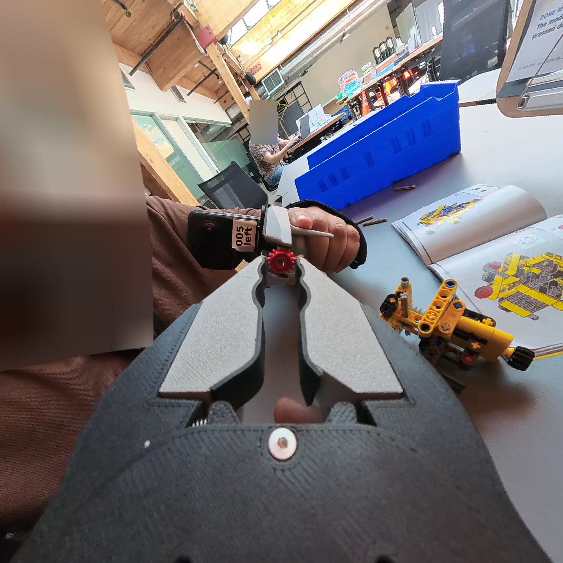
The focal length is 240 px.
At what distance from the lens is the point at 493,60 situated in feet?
3.604

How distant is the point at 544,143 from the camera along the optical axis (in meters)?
0.295

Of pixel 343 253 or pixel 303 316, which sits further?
pixel 343 253

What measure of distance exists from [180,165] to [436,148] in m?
4.843

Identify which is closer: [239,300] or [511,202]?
[239,300]

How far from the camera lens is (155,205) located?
1.263 feet

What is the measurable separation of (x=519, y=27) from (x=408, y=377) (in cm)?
43.1

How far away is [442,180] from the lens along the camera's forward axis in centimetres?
36.4

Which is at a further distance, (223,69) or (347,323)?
(223,69)

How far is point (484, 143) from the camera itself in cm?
37.8

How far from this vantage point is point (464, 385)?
145 millimetres

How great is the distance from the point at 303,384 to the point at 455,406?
41 mm

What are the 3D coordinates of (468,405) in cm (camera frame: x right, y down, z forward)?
(11.3, 7.5, 14.3)

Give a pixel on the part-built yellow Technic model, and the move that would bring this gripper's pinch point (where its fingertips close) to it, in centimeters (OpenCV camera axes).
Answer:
[442,323], offset (9.8, 3.9, -1.0)

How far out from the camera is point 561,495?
0.103 metres

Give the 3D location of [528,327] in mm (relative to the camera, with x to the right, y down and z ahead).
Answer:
(161, 30, 154)

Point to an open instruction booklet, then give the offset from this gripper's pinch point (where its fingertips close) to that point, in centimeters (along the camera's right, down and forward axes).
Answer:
(475, 219), offset (19.3, -4.8, 8.2)

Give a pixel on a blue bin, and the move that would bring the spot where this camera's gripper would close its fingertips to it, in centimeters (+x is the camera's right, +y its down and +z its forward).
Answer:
(381,158), offset (17.7, -20.4, 26.6)

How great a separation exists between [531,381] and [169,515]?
19.0 cm

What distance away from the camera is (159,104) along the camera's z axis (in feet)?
13.516
